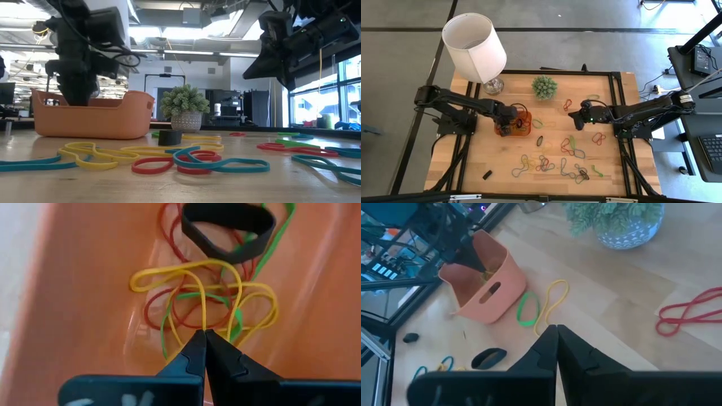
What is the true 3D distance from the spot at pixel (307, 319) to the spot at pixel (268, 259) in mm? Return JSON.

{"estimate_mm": 50}

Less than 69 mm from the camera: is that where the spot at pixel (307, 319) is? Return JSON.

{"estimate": false}

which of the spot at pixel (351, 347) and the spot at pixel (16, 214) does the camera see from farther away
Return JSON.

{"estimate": "spot at pixel (16, 214)"}

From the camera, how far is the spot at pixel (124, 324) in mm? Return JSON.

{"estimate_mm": 123}

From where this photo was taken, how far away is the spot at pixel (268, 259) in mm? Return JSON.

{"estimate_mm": 126}

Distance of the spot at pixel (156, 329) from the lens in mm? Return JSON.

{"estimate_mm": 130}

